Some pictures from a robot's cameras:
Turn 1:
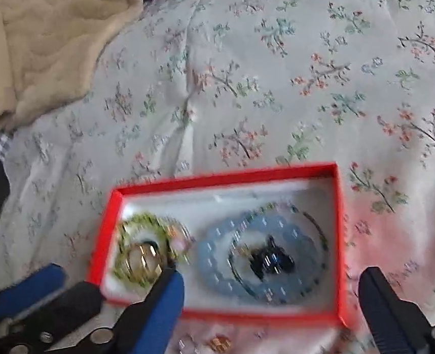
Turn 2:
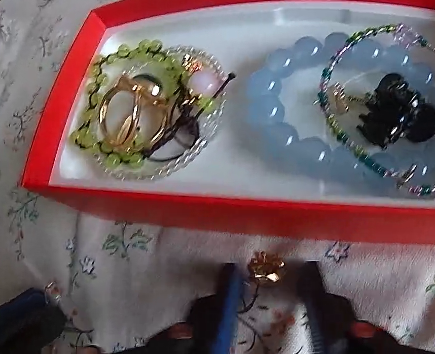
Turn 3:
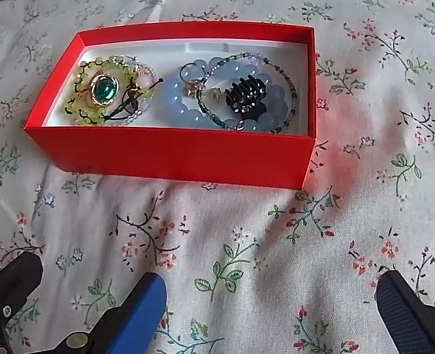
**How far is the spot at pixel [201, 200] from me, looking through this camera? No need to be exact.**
19 centimeters

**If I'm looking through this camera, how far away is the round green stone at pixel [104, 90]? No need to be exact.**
19 centimeters

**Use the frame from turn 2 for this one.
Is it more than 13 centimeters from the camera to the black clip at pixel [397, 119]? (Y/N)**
N

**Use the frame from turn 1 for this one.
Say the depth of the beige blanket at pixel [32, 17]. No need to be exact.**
59 centimeters

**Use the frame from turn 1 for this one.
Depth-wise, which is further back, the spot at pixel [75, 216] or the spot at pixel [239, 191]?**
the spot at pixel [75, 216]

